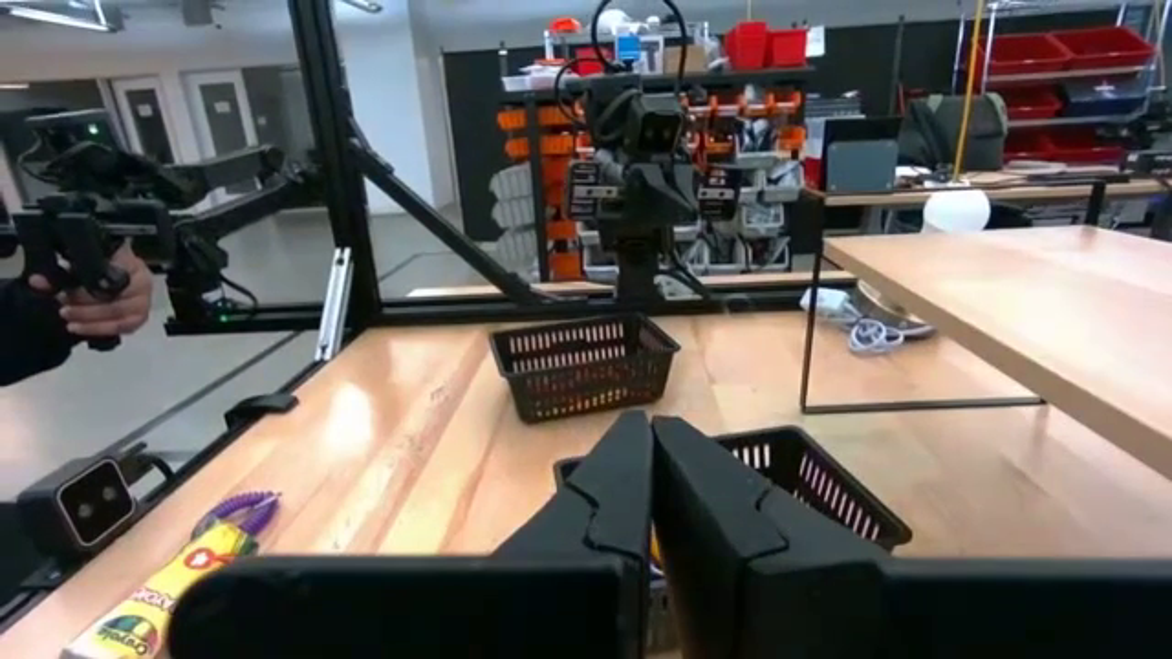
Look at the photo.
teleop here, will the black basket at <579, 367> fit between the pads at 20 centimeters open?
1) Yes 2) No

1

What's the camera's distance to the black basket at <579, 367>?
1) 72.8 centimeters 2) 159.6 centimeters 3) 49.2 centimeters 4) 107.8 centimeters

3

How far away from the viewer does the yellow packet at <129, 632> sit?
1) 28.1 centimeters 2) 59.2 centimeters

1

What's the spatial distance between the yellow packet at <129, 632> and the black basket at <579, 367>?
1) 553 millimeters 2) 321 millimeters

2

